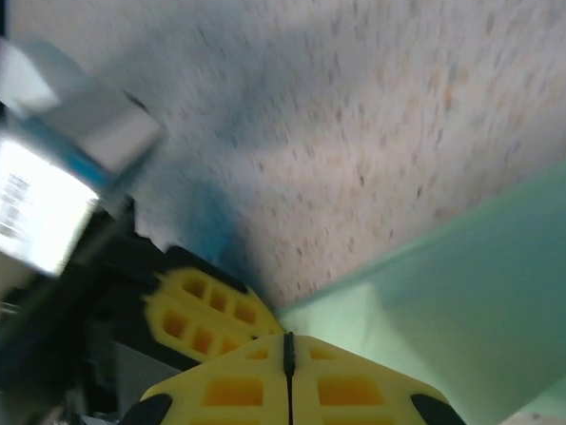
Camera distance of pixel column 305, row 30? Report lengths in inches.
Approximately 6.1 in.
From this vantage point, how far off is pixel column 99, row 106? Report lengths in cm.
Somewhere near 9.9 cm.
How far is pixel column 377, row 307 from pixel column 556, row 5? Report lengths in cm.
About 10.2 cm, straight-line.
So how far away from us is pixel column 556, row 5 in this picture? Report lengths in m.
0.097 m, roughly.
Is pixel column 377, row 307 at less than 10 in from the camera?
Yes
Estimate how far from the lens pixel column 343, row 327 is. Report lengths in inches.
It's 5.5 in away.
